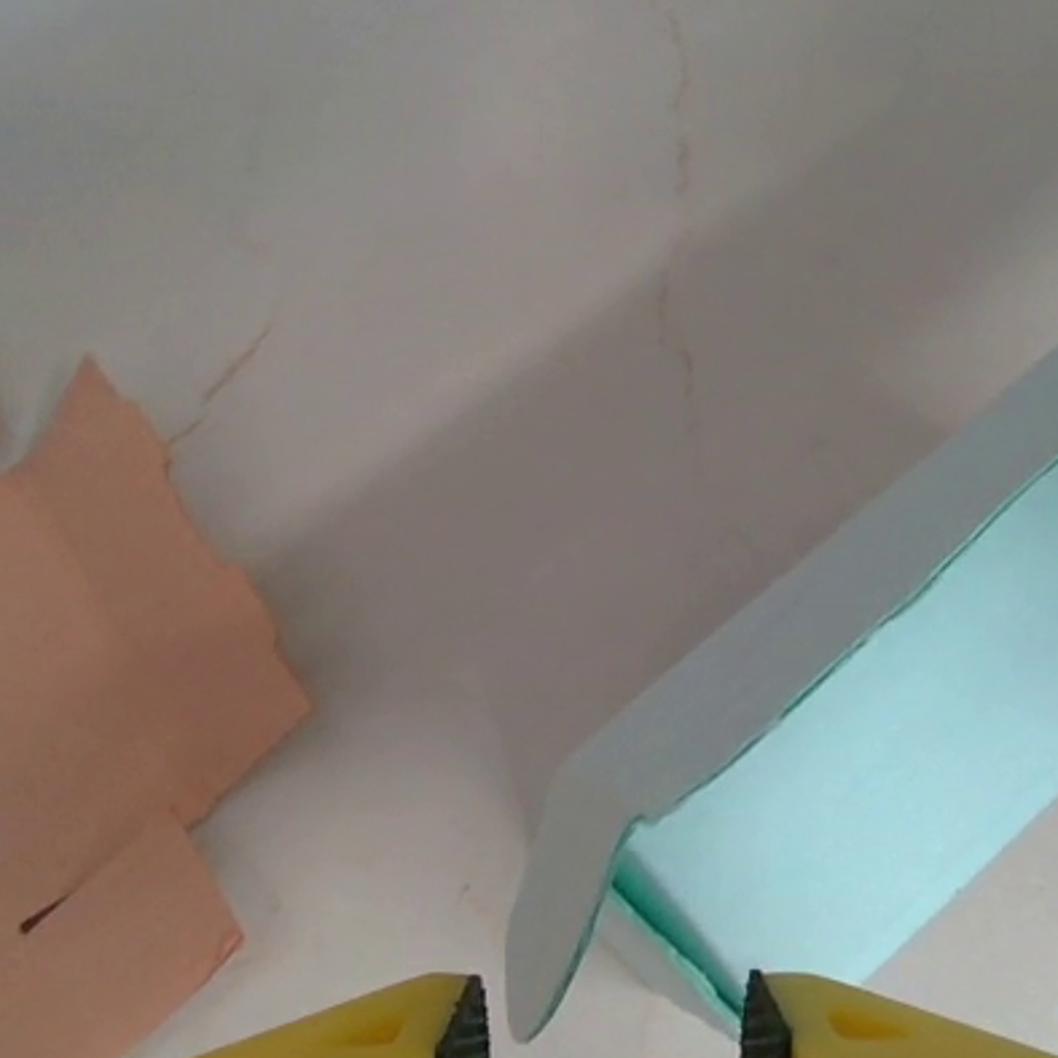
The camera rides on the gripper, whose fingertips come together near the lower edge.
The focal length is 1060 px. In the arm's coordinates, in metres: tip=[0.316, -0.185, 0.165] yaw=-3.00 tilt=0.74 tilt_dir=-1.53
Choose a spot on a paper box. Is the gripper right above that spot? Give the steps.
Paper box: pixel (852, 745)
Spot straight below the gripper: (558, 979)
Offset right in the picture ≈ 0.037 m
Offset up in the picture ≈ 0.033 m
Picture right, in the arm's axes = (cos(yaw), sin(yaw)) = (cos(-3.00), sin(-3.00)) = (-0.990, -0.141)
Picture up, in the arm's axes = (-sin(yaw), cos(yaw)) = (0.141, -0.990)
Move = offset right × picture right + offset up × picture up = 0.037 × (-0.990, -0.141) + 0.033 × (0.141, -0.990) = (-0.032, -0.038) m
Target = tip + move = (0.316, -0.185) + (-0.032, -0.038) = (0.284, -0.223) m
Distance to move = √((-0.032)² + (-0.038)²) = 0.050 m
Lined up (within 0.02 m)? 0.050 ≥ 0.02, so no
